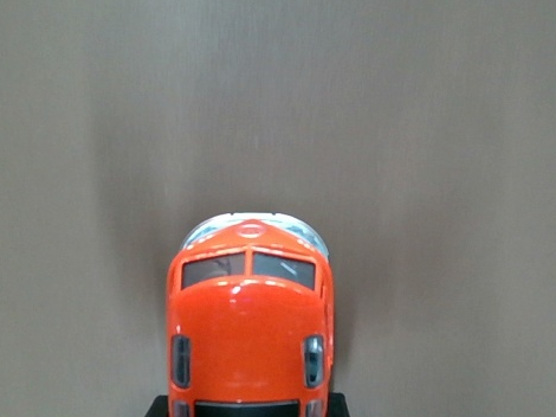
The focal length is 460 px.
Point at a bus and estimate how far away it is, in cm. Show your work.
Location: (250, 281)
Edges: (168, 368), (331, 368)
Size in the image = 331 − 168 = 163 px
Actual size ≈ 4.3 cm
Depth = focal length × actual size / size in the image = 460 × 4.3 / 163 = 12.1 cm
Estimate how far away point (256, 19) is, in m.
0.15
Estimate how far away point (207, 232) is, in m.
0.14
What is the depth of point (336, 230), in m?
0.16
